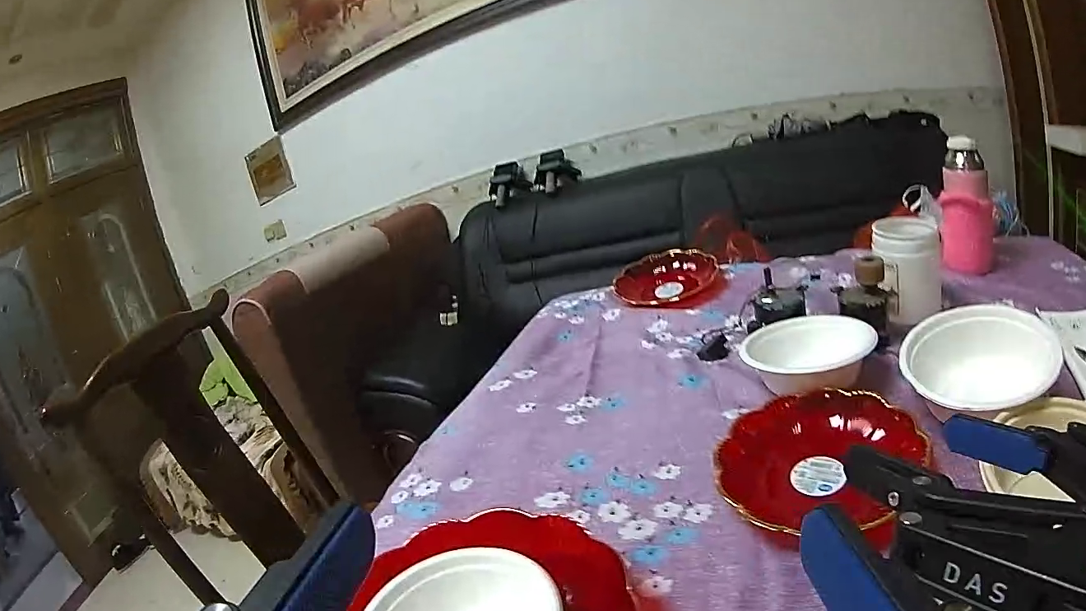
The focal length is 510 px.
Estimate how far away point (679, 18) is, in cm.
146.7
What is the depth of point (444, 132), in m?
1.84
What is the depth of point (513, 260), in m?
1.72
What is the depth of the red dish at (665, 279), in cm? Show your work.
Physical size: about 16.7 cm
Edges: (614, 290), (720, 267)
Size in the image = sqrt((720 - 614)^2 + (290 - 267)^2) = 108 px
Depth = focal length * physical size / size in the image = 510 * 16.7 / 108 = 78.9 cm
